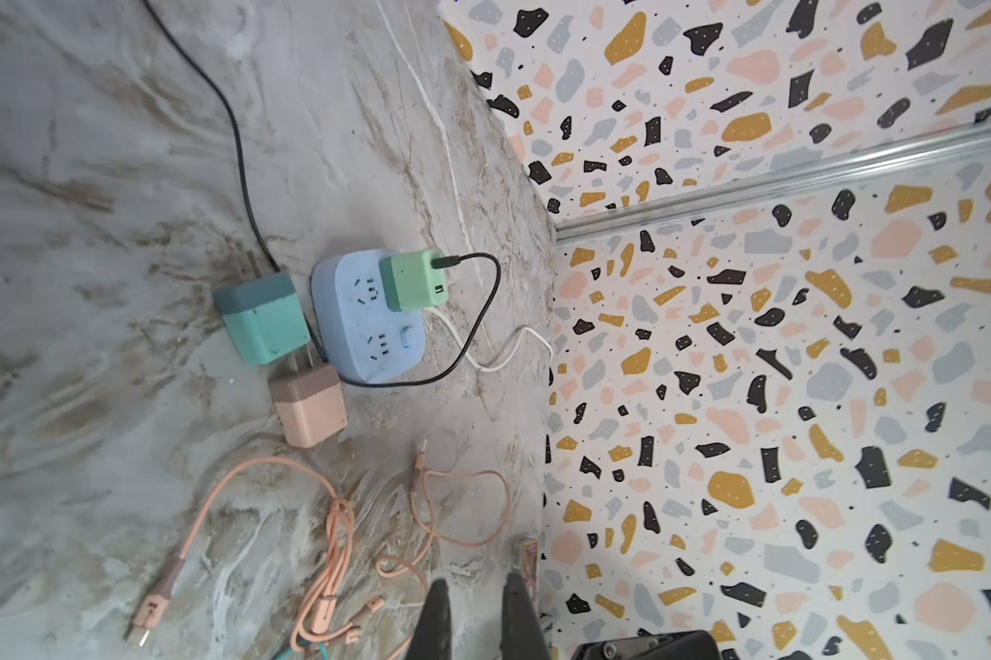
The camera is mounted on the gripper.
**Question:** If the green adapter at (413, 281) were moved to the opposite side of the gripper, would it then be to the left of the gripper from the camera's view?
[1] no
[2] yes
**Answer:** [1] no

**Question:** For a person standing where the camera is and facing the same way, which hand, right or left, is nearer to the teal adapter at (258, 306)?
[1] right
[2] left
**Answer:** [2] left

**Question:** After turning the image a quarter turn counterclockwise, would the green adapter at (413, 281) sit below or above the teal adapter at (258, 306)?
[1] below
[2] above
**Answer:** [2] above

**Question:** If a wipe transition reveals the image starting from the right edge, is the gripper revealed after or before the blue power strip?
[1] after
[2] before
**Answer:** [2] before

